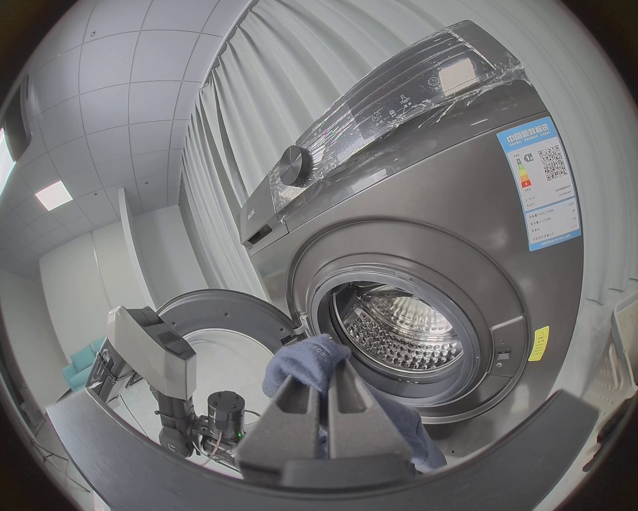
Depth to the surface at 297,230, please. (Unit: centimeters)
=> 29.1cm.
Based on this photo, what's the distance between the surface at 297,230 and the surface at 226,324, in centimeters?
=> 26.3cm.
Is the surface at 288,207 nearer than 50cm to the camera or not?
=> Yes.
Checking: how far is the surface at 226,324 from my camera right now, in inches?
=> 13.3in.
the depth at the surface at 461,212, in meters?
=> 0.135m.
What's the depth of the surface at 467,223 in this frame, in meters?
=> 0.135m.
